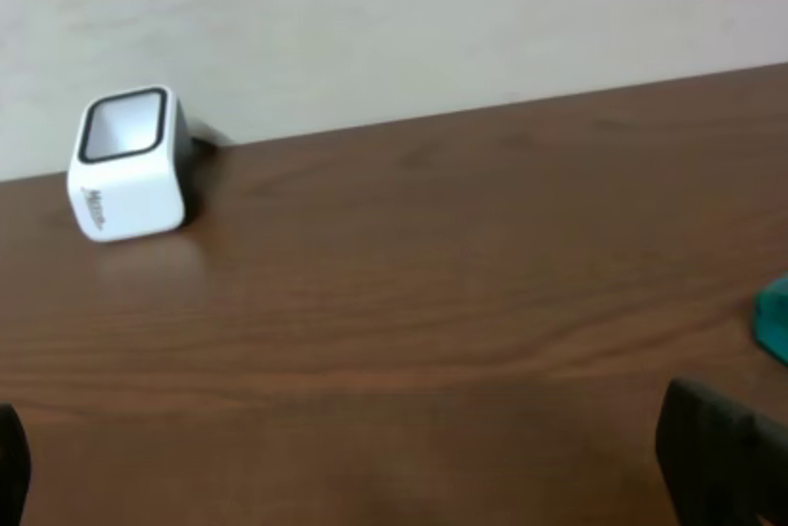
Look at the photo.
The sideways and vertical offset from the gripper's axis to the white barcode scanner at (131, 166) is 146 millimetres left and 80 millimetres down.
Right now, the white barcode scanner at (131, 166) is 393 millimetres from the gripper tips.
